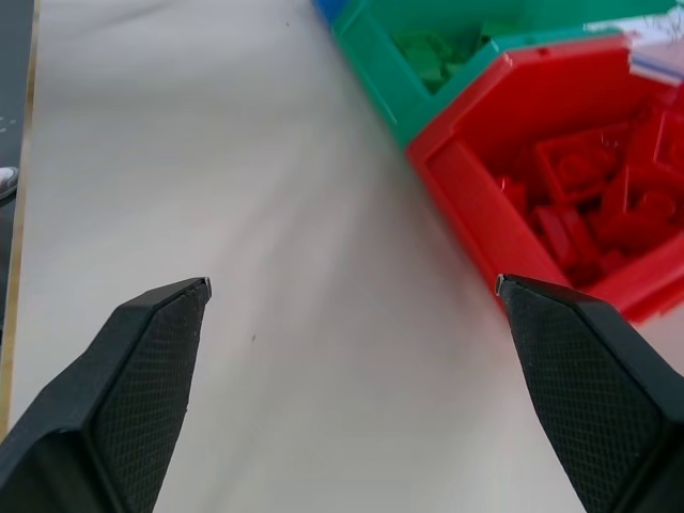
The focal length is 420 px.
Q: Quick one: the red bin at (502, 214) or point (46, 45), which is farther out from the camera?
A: Looks like point (46, 45).
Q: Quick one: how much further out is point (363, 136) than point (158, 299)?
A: By about 195 millimetres.
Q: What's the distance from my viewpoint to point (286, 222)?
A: 232 millimetres from the camera.
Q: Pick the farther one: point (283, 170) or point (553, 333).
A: Point (283, 170) lies farther out.
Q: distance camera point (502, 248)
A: The camera is 192 millimetres from point (502, 248).
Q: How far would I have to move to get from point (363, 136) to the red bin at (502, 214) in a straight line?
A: Roughly 115 millimetres in a straight line.
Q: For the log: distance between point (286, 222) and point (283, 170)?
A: Close to 40 millimetres.
